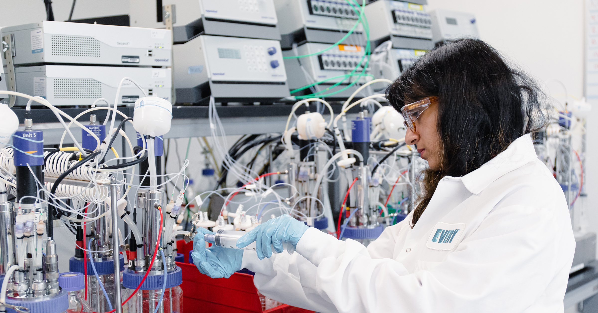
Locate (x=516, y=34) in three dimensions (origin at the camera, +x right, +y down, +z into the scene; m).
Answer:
(1.81, -1.01, 3.88)

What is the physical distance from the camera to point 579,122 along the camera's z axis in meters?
2.95

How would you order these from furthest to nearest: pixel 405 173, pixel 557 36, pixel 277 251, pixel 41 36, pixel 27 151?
pixel 557 36 > pixel 405 173 > pixel 41 36 > pixel 277 251 > pixel 27 151

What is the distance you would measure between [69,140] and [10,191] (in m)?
0.48

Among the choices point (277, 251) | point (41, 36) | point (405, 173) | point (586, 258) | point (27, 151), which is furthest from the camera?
point (586, 258)

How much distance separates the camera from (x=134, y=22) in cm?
220

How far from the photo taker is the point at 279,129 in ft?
7.07

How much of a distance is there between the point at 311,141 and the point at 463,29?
196 centimetres

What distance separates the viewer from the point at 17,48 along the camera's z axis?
62.2 inches

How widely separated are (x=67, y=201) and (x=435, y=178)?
0.97 metres

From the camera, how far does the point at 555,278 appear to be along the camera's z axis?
992 mm

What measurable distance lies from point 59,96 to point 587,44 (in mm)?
3596

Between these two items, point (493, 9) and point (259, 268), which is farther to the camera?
point (493, 9)

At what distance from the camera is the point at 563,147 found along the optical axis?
2529 millimetres

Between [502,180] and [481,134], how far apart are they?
0.12m

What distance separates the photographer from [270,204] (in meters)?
1.91

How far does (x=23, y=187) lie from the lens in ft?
2.93

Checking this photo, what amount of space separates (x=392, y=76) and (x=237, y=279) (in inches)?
74.9

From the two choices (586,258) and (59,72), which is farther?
(586,258)

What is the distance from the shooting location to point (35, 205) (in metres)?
0.88

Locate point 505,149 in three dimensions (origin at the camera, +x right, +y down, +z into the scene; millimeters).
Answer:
(490, -17, 1108)

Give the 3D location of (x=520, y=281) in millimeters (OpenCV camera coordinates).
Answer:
(418, 235, 879)

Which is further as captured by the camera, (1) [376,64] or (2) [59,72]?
(1) [376,64]
